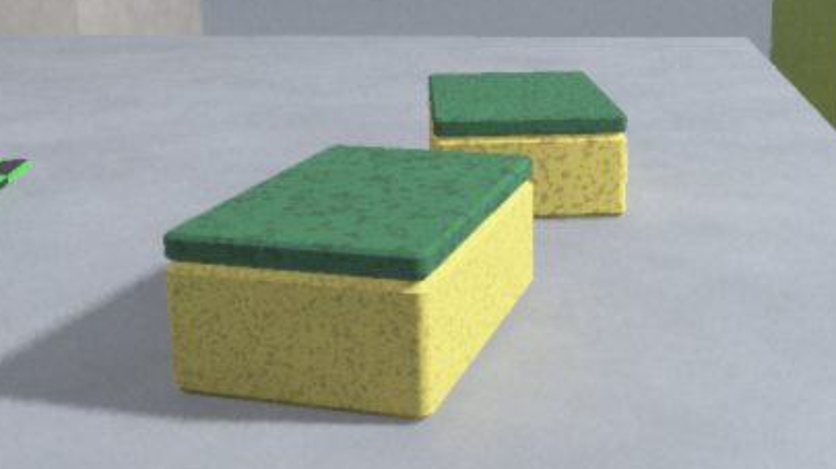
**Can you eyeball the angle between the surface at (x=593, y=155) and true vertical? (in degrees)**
0°

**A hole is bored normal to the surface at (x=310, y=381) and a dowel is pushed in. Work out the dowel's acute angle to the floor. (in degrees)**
0°

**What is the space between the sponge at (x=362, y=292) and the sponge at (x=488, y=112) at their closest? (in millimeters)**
48 millimetres

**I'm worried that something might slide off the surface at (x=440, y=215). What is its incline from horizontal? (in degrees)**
0°

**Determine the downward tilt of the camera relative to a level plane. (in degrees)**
17°

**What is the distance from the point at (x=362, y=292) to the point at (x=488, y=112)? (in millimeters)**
150 millimetres

